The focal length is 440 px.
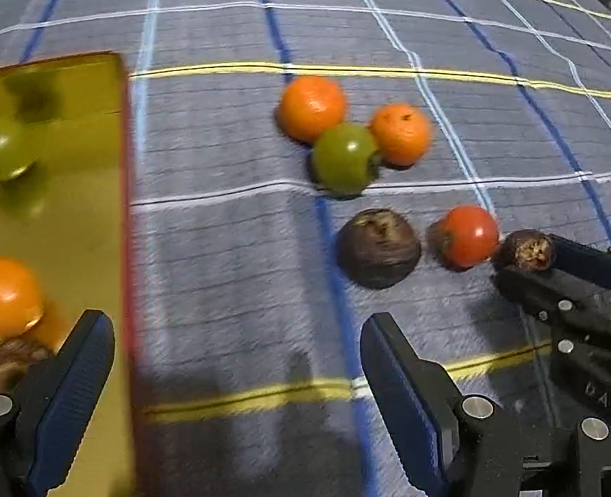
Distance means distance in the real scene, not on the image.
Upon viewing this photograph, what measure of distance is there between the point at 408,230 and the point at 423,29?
0.254m

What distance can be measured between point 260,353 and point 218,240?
0.063m

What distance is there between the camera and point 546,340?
0.692 feet

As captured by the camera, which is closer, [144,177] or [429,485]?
[429,485]

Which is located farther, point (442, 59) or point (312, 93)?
point (442, 59)

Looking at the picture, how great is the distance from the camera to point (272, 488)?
153mm

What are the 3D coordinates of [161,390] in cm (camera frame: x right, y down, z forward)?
(-5.9, 6.1, 17.2)

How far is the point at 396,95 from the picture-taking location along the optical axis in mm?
299

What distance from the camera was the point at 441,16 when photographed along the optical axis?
1.264 feet

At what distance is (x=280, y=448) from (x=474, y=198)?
182 mm

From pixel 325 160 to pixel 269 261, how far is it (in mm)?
60

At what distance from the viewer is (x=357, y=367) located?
0.192m

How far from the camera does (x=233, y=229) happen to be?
0.712 ft

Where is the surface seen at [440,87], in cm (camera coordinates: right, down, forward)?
(10.8, -12.0, 31.3)

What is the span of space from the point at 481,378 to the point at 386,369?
4.79 inches

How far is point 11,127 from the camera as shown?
0.190m

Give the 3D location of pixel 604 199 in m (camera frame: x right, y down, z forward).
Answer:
(0.231, -0.029, 0.278)

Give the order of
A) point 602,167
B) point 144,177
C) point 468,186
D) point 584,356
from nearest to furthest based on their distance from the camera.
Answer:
point 584,356 < point 144,177 < point 468,186 < point 602,167

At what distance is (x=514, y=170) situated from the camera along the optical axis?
27.5 centimetres

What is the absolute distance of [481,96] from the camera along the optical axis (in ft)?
1.039

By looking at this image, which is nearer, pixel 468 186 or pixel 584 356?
pixel 584 356

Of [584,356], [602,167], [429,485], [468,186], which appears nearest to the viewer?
[429,485]

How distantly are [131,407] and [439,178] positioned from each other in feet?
0.698
